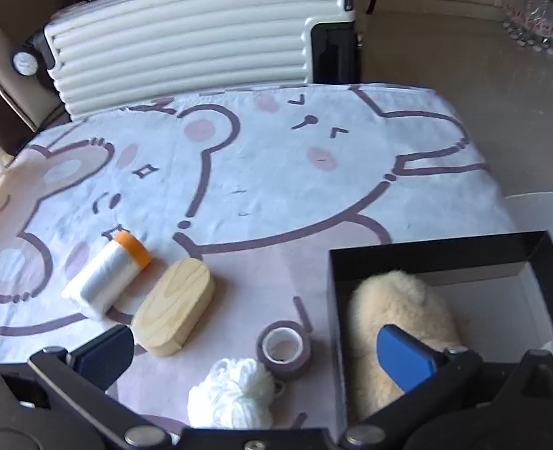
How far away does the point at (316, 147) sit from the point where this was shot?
45.3cm

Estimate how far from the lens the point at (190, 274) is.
32.7cm

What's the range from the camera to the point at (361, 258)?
27.4cm

